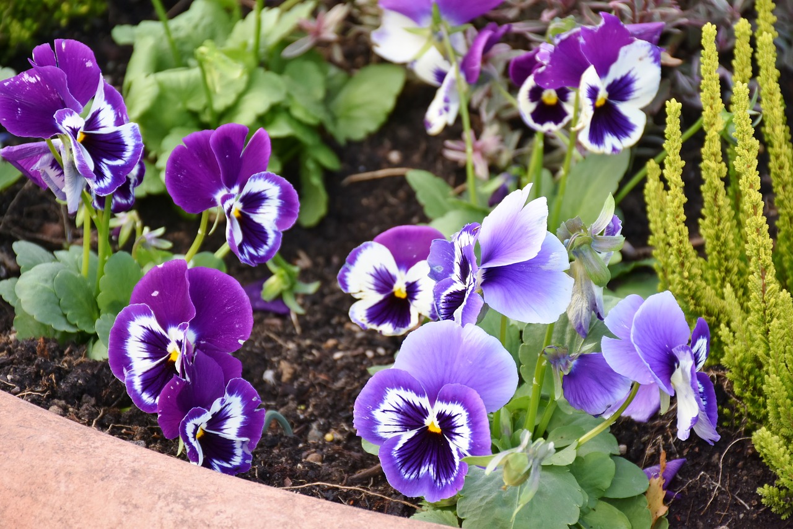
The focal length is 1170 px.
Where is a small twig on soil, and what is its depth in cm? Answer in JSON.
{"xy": [350, 488], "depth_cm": 40.3}
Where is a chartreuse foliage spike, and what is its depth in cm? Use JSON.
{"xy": [714, 178], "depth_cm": 40.6}
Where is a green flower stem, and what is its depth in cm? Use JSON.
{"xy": [463, 116], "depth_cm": 51.3}
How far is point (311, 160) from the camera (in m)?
0.592
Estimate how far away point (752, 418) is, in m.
0.412
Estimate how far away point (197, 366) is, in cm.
37.5
